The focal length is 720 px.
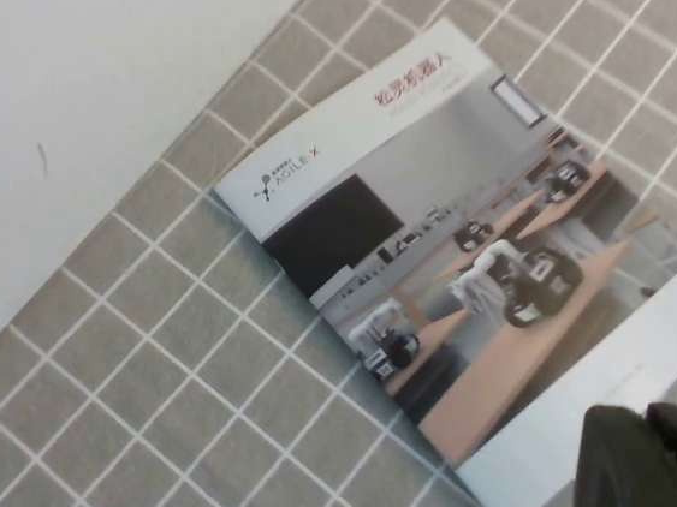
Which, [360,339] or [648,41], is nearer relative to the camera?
[360,339]

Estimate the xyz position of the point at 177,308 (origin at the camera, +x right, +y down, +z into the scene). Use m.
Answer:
(-0.108, 0.037, 0.488)

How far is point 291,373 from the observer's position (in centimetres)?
47.0

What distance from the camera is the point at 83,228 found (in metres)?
0.495

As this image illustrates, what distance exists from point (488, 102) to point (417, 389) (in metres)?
0.216

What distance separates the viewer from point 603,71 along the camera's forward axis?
53.1cm

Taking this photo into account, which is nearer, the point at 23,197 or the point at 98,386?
the point at 23,197

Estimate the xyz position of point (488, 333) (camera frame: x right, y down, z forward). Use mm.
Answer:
(96, 51, 463)

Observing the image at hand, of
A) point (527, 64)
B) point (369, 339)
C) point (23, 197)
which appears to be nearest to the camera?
point (23, 197)

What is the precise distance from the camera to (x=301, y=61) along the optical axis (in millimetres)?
545

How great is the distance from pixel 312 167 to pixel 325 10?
5.23 inches

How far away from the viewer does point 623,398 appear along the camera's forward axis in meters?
0.450

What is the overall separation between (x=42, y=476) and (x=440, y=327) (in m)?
0.266

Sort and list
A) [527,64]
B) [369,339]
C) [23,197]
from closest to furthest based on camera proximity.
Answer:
[23,197]
[369,339]
[527,64]

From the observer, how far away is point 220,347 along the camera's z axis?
47.8cm

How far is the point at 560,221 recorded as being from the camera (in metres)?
0.492

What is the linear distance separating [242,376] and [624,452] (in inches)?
15.56

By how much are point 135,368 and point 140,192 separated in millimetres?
125

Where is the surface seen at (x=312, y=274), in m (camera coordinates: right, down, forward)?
(-0.018, 0.014, 0.485)

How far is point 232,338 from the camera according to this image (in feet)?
1.574

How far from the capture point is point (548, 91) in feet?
1.732

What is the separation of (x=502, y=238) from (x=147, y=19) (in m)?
0.258

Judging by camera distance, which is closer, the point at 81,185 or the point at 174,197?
the point at 81,185
